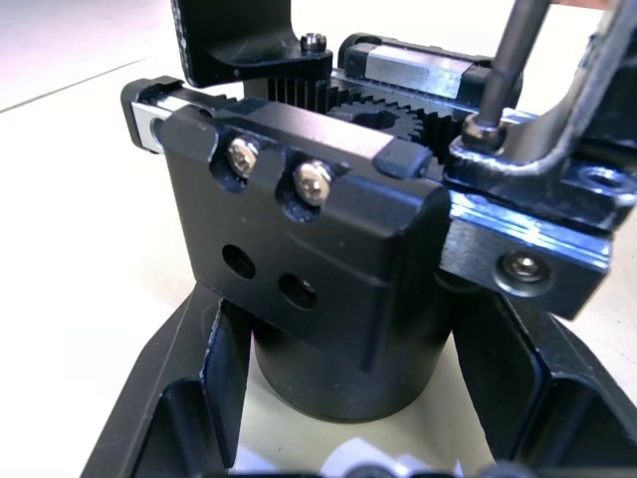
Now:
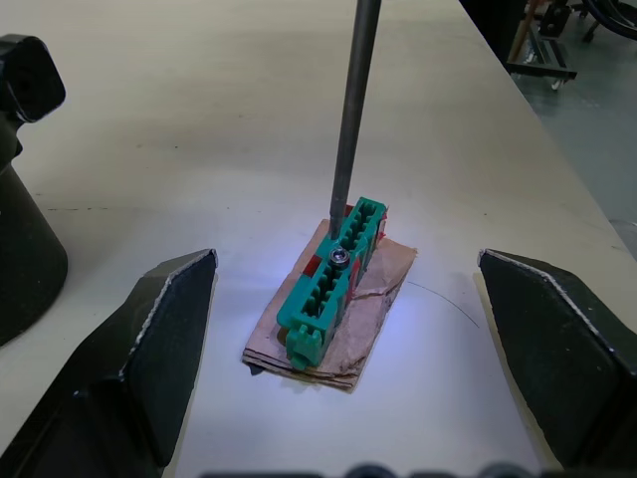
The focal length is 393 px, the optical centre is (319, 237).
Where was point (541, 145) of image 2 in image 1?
out of view
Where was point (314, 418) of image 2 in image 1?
out of view
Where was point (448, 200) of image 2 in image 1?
out of view
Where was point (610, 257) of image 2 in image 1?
out of view
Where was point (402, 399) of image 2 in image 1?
out of view
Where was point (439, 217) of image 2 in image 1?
out of view
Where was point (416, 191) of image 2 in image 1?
out of view
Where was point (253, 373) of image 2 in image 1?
out of view
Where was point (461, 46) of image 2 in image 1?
out of view
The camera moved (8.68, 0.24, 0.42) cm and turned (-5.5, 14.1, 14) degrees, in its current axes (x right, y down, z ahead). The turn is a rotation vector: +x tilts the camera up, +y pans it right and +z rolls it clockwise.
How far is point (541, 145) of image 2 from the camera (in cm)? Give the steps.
Same point in image 1: out of view, so can't triangulate
Estimated depth ≈ 16.5 cm
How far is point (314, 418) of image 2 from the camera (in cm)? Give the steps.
Same point in image 1: out of view, so can't triangulate
Estimated depth ≈ 8.6 cm
